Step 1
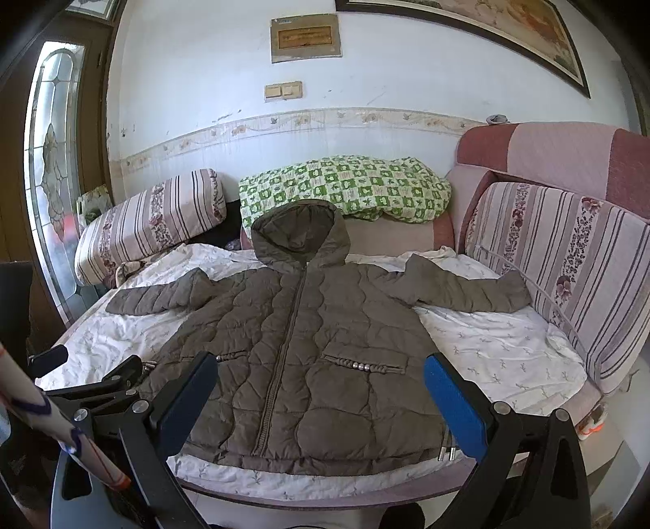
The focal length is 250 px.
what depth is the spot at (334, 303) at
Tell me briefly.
Roughly 57.1 centimetres.

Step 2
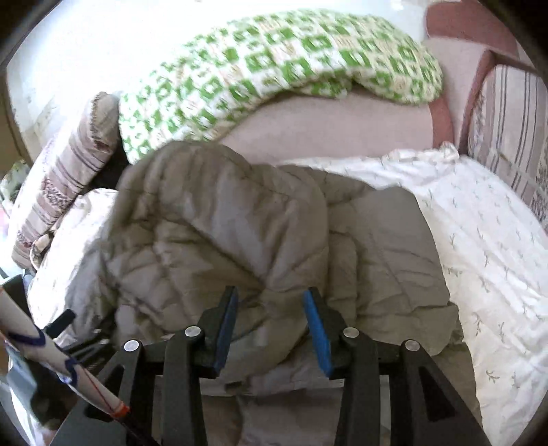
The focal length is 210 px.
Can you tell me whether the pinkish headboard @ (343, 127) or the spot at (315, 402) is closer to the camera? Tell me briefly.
The spot at (315, 402) is in front.

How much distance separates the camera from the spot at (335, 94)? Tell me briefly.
The depth is 30.9 centimetres.

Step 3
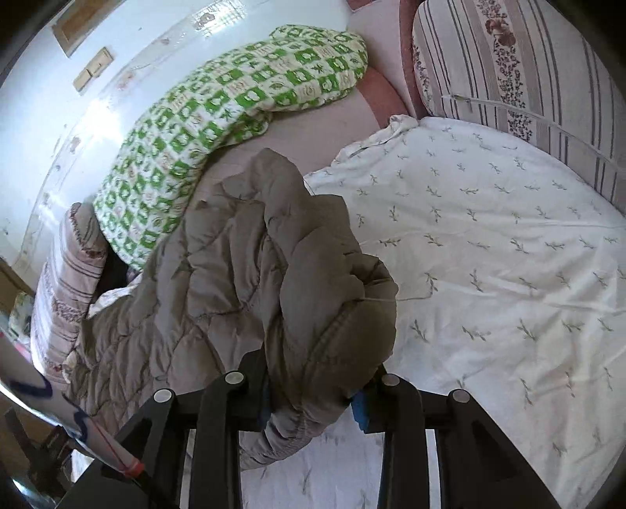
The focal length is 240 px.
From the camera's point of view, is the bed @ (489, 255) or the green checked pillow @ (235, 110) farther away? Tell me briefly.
The green checked pillow, by depth.

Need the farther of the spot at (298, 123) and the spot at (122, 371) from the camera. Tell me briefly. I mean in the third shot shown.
The spot at (298, 123) is further away.

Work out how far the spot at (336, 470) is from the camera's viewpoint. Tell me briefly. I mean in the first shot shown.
The spot at (336, 470) sits about 23.7 centimetres away.

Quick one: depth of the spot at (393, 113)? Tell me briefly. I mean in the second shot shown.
32.3 centimetres from the camera.

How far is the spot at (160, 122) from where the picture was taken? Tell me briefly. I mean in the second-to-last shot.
It's about 32.1 centimetres away.

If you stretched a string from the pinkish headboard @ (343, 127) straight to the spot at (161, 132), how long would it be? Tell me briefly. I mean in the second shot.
The distance is about 35.2 centimetres.

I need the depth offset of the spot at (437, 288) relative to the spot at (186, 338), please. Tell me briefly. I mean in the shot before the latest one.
Depth difference is 6.5 centimetres.

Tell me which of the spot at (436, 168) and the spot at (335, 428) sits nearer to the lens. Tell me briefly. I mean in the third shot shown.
The spot at (335, 428).

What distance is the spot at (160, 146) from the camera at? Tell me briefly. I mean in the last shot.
34.8 centimetres, roughly.

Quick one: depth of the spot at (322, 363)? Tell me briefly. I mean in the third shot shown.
About 8.0 centimetres from the camera.

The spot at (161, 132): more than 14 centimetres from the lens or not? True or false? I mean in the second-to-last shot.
True.

